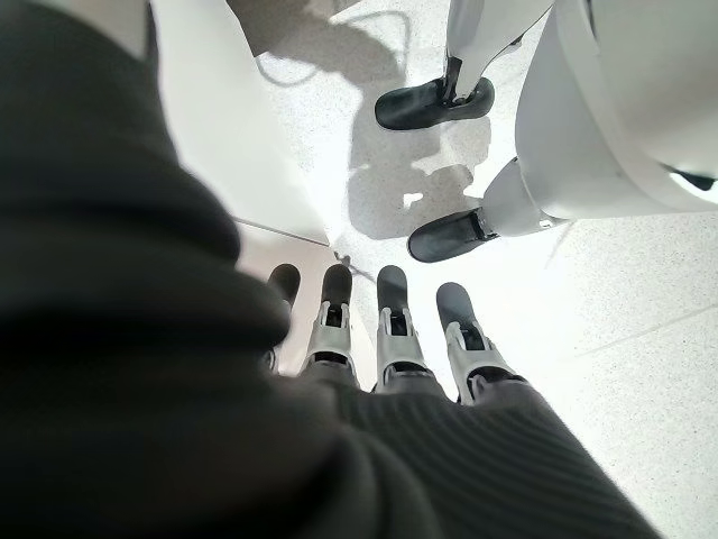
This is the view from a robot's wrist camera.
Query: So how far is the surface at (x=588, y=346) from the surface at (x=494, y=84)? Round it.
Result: 17 in.
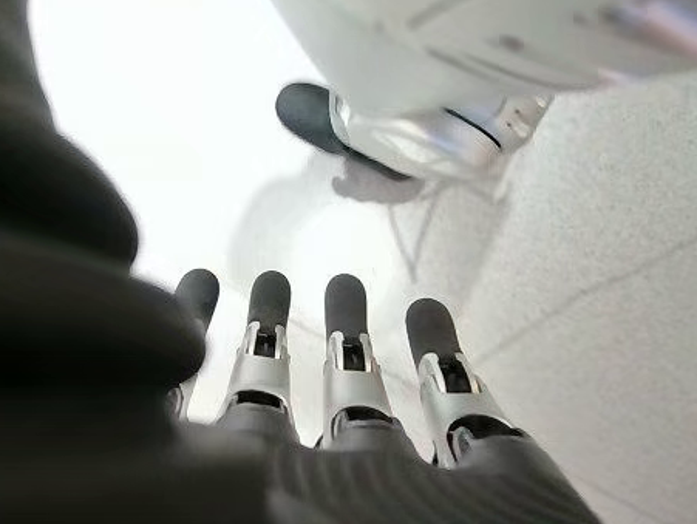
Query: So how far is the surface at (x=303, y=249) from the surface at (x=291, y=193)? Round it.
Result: 3 in.
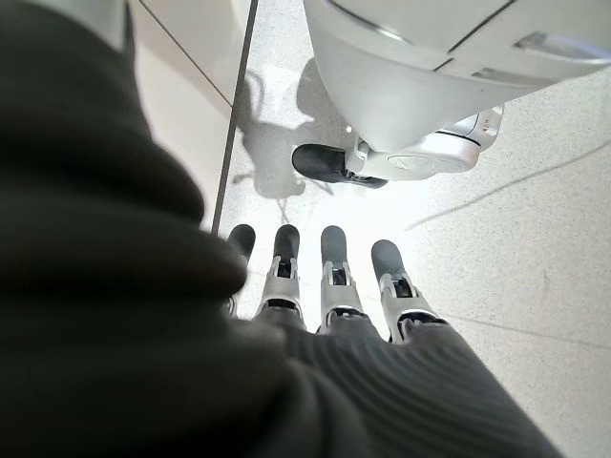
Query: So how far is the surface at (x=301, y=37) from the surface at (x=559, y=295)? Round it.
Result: 27 in.
